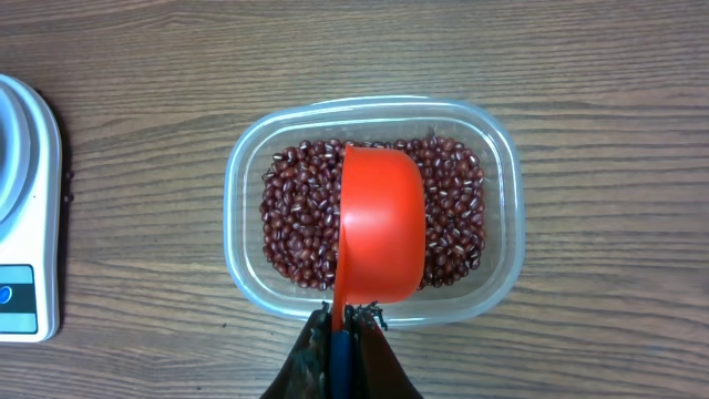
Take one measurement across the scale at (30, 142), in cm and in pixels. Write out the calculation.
Actual span ≈ 20.3 cm
Opposite edges: (31, 89), (31, 341)
Span in the image = 341 − 89 = 252 px
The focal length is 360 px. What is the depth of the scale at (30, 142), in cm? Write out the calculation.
Distance = focal length × actual span ÷ span in the image = 360 × 20.3 ÷ 252 = 29.0 cm
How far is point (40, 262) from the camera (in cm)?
27.7
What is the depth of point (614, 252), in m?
0.235
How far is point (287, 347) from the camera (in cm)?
26.3
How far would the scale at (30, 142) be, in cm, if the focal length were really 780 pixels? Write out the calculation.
Distance = focal length × actual span ÷ span in the image = 780 × 20.3 ÷ 252 = 62.8 cm
